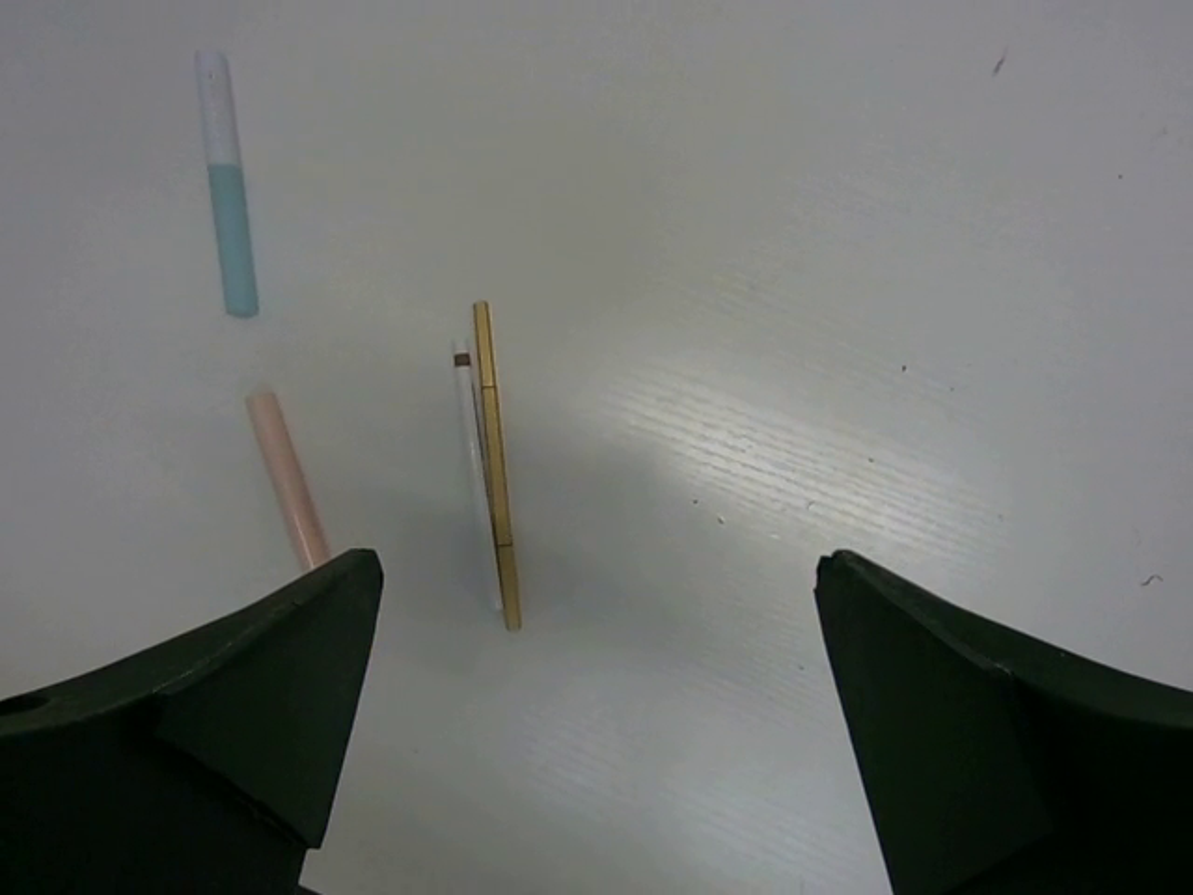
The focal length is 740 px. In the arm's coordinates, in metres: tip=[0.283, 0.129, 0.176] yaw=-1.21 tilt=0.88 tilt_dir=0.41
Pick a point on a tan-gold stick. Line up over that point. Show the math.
Tan-gold stick: at (491, 405)
Going straight down, the gripper lands at: (624, 511)
Gap right in the image: about -0.060 m
Gap up in the image: about 0.050 m
Image right, in the arm's axes = (cos(yaw), sin(yaw)) = (cos(-1.21), sin(-1.21)) = (0.353, -0.936)
Image up, in the arm's axes = (-sin(yaw), cos(yaw)) = (0.936, 0.353)
Move = gap right * image right + gap up * image up = -0.060 * (0.353, -0.936) + 0.050 * (0.936, 0.353) = (0.026, 0.074) m
Target = tip + move = (0.283, 0.129) + (0.026, 0.074) = (0.309, 0.203) m
Length of the move = sqrt(0.026^2 + 0.074^2) = 0.078 m
Lined up already (within 0.02 m)? 0.078 >= 0.02, so no
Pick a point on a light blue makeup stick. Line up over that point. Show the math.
Light blue makeup stick: at (220, 140)
Going straight down, the gripper lands at: (624, 511)
Gap right in the image: about -0.189 m
Gap up in the image: about 0.176 m
Image right, in the arm's axes = (cos(yaw), sin(yaw)) = (cos(-1.21), sin(-1.21)) = (0.353, -0.936)
Image up, in the arm's axes = (-sin(yaw), cos(yaw)) = (0.936, 0.353)
Move = gap right * image right + gap up * image up = -0.189 * (0.353, -0.936) + 0.176 * (0.936, 0.353) = (0.098, 0.239) m
Target = tip + move = (0.283, 0.129) + (0.098, 0.239) = (0.381, 0.368) m
Length of the move = sqrt(0.098^2 + 0.239^2) = 0.258 m
Lined up already (within 0.02 m)? 0.258 >= 0.02, so no
